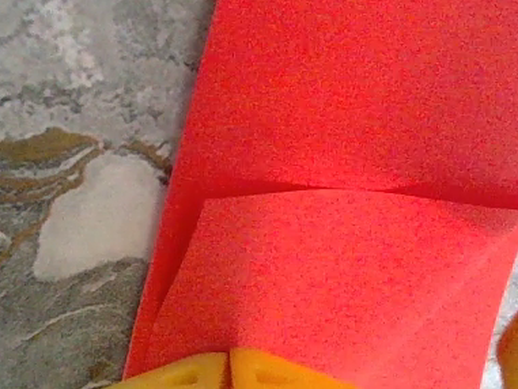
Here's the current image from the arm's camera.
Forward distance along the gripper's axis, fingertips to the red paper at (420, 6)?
1.8 centimeters.
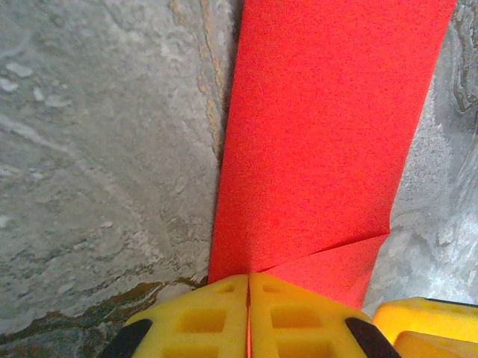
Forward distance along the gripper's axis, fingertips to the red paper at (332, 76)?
2.2 centimeters.
